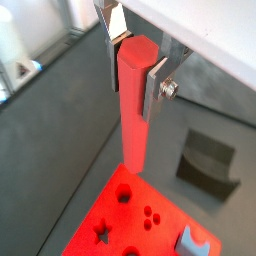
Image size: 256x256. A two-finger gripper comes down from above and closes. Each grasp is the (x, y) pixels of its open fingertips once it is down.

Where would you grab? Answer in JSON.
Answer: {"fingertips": [[208, 196], [213, 171]]}

